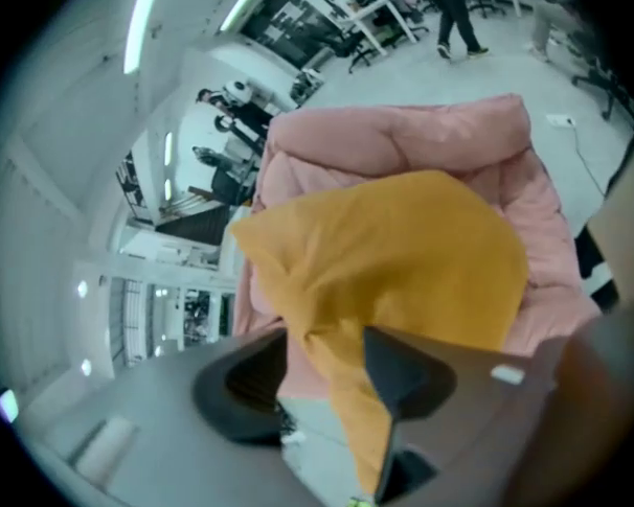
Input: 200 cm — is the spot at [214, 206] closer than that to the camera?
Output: No.
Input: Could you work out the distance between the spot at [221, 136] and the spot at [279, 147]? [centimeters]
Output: 444.8 cm
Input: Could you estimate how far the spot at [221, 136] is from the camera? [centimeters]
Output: 308.2 cm or so.
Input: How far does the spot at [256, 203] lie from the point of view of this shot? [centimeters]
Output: I'd say 32.1 cm.
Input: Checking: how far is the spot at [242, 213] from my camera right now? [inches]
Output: Maybe 49.2 in.
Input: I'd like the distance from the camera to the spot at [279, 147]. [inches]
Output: It's 13.7 in away.
